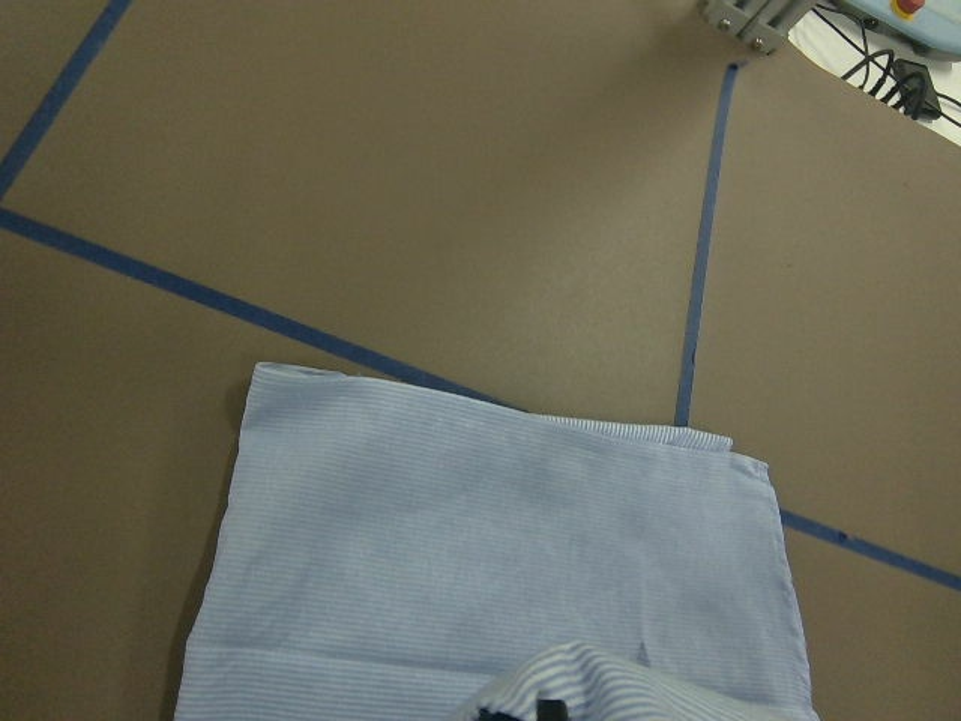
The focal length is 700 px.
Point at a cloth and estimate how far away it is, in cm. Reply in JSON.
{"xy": [418, 539], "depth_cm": 35.5}
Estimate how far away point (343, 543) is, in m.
0.340
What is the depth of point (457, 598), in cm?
35.4
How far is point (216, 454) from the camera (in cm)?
34.5
